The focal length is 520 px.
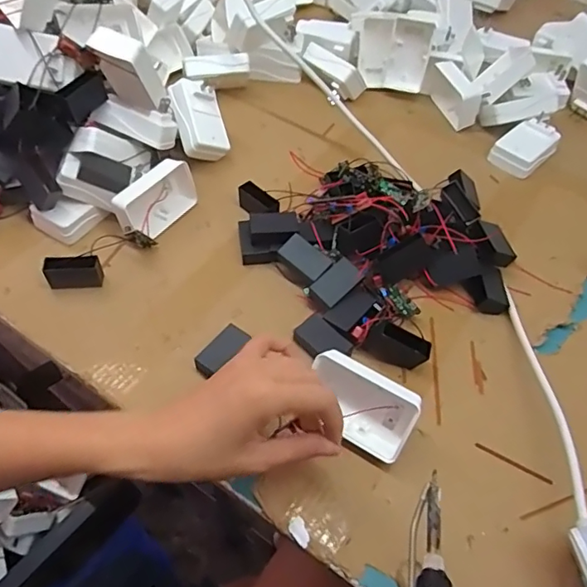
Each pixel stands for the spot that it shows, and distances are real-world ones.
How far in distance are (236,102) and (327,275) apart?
339 millimetres

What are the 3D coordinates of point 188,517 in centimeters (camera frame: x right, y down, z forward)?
(-21.7, 46.4, 106.6)

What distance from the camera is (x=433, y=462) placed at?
416 mm

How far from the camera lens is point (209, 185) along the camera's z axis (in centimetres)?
60.0

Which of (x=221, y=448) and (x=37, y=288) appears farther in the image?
(x=37, y=288)

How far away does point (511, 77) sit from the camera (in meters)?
0.687

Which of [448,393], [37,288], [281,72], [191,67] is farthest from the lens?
[281,72]

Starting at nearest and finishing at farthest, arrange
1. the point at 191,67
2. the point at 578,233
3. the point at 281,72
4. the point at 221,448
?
the point at 221,448 < the point at 578,233 < the point at 191,67 < the point at 281,72

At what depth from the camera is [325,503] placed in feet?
1.284

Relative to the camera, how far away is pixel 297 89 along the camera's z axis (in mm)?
746

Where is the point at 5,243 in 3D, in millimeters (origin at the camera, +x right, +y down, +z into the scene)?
(-300, -52, 537)

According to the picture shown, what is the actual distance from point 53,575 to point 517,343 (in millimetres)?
591

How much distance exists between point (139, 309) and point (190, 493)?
28.41 inches

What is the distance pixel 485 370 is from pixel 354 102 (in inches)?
16.95

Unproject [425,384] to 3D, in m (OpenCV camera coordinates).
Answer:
(0.118, 0.081, 0.459)

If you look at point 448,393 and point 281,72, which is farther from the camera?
point 281,72

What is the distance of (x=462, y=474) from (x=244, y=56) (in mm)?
564

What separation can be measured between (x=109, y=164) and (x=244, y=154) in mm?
169

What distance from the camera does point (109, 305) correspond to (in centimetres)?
49.6

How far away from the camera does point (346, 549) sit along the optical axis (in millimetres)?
372

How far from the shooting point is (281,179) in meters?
0.612

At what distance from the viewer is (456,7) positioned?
802 millimetres

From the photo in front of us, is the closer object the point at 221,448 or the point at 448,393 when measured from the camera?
the point at 221,448
